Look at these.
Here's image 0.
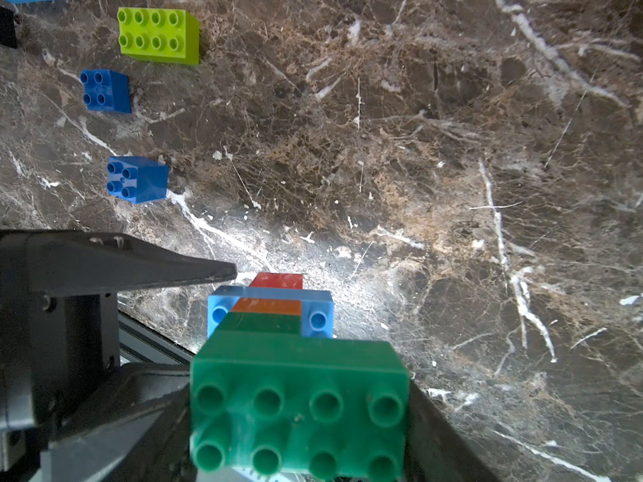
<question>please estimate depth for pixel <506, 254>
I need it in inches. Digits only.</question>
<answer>9.2</answer>
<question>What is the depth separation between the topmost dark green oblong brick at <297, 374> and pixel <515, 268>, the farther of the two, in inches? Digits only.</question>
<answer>6.2</answer>
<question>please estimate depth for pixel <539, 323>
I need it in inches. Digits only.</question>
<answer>9.6</answer>
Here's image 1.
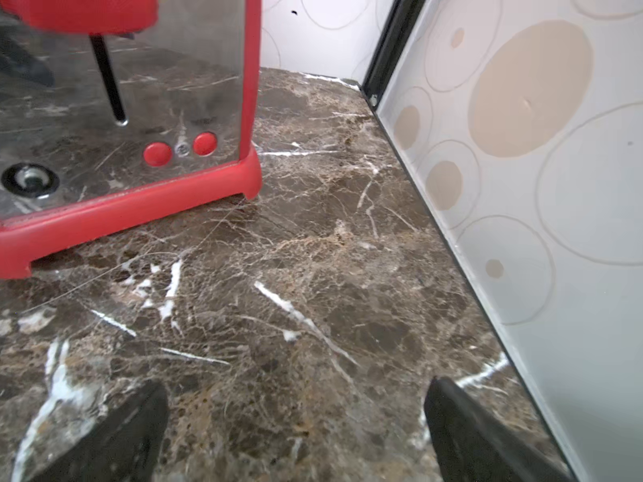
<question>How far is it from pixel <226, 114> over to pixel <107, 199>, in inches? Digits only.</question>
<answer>3.2</answer>
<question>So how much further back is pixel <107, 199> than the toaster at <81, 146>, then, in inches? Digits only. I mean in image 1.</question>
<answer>0.9</answer>
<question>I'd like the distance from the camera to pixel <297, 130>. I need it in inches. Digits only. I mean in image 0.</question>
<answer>9.1</answer>
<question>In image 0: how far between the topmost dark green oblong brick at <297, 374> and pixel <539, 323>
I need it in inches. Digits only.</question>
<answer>9.9</answer>
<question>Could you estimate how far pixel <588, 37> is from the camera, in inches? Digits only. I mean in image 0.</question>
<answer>7.5</answer>
